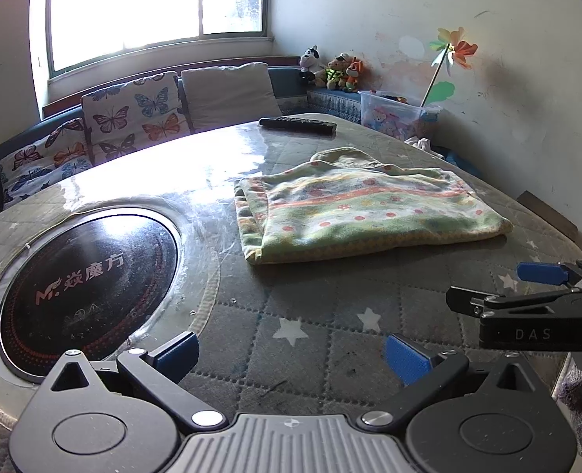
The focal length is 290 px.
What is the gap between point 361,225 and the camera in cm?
26.1

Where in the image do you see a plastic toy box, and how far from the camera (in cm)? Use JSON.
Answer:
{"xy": [397, 113], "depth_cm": 142.8}

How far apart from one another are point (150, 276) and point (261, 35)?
3092 millimetres

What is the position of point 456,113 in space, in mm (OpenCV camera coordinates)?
(937, -727, 1371)

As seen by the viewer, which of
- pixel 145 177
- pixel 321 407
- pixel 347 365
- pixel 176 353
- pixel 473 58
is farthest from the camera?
pixel 473 58

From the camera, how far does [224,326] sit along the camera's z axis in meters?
0.20

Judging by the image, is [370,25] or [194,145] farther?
[370,25]

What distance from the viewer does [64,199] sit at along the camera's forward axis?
379mm

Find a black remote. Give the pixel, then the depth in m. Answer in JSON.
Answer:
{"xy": [299, 125], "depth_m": 0.596}

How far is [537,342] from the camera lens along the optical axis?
0.10 m

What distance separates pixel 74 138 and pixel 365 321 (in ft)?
6.02

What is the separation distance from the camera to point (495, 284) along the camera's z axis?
23.6 cm

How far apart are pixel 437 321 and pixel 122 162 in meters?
0.56

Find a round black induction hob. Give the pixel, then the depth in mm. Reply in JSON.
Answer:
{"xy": [83, 283], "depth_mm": 234}

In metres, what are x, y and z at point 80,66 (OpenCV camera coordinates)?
(-1.789, -1.526, 1.681)

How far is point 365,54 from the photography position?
1.73 metres

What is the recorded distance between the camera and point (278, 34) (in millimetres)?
2381

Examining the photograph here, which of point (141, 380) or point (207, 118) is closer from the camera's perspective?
point (141, 380)

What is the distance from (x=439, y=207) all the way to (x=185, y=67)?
2.41m

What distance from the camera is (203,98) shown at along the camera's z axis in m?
1.66
